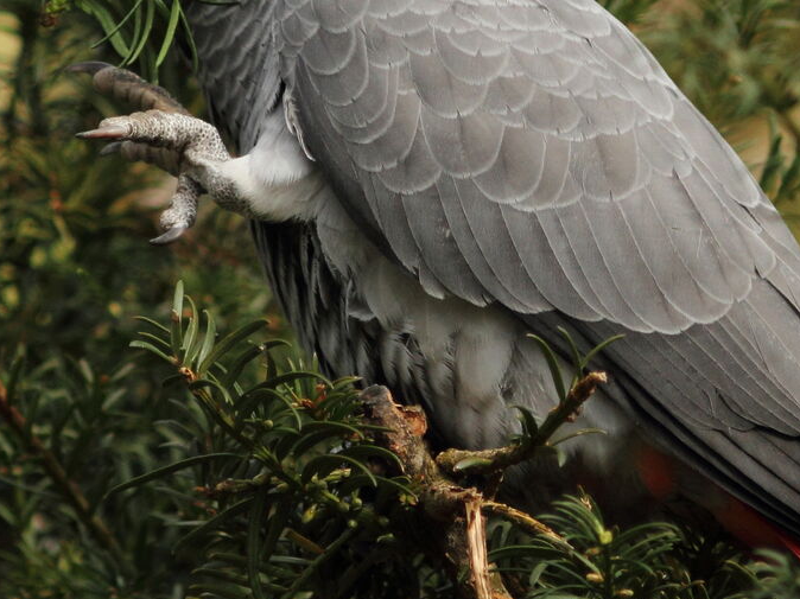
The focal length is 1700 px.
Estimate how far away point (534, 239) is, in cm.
50.4
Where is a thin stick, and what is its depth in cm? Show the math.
Position in the image: (525, 441)
Endpoints: (446, 472), (607, 380)
Span in the image = sqrt((607 - 446)^2 + (472 - 380)^2) = 185 px
Actual span: about 4.4 cm
Depth = focal length * actual span / span in the image = 1700 * 4.4 / 185 = 40.4 cm
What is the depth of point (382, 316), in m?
0.510
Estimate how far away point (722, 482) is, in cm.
49.4
